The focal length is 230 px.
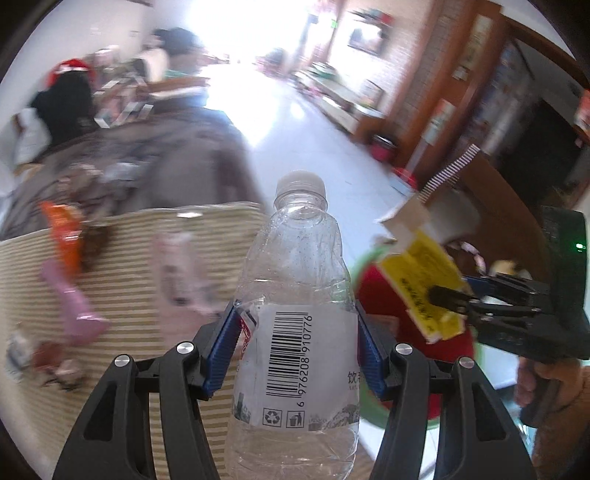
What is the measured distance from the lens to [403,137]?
1914 mm

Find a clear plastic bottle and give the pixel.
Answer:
[295, 332]

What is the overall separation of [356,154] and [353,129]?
36.0 cm

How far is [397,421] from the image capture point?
4.4 cm

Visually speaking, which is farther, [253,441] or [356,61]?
[356,61]

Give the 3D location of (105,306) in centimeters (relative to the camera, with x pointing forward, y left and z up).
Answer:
(20.8, 24.4, -7.3)

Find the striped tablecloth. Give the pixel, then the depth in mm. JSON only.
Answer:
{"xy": [122, 292], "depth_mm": 226}

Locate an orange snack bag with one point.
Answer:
[63,236]

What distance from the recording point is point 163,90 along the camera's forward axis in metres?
1.336

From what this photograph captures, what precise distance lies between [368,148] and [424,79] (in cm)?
106.3

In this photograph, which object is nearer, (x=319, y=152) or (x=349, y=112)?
(x=319, y=152)

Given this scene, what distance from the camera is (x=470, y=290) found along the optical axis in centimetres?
16.5

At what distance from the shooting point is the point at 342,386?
74 mm

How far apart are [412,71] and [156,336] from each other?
264.4 centimetres

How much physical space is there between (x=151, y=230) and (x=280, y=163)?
1.606 metres

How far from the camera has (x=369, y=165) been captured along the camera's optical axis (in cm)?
204.1

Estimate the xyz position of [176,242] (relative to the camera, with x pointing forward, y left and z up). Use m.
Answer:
(0.285, 0.165, 0.009)

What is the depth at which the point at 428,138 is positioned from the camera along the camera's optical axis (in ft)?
5.495

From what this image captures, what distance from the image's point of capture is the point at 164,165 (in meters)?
0.378

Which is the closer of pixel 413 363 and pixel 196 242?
pixel 413 363
